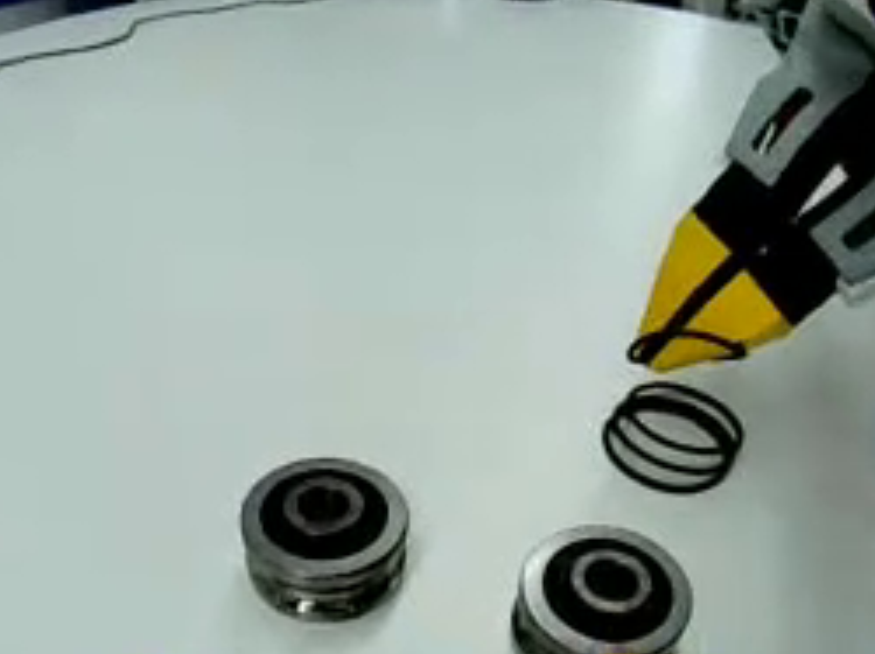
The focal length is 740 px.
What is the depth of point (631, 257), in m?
0.349
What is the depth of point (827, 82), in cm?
18.6
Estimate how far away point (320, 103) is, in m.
0.578
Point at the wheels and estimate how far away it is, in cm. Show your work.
Pixel: (323, 533)
Edge pixels: (243, 540), (407, 540)
Span in the image = 407 - 243 = 164 px
True span ≈ 3.9 cm
Distance = focal length * true span / span in the image = 740 * 3.9 / 164 = 17.6 cm
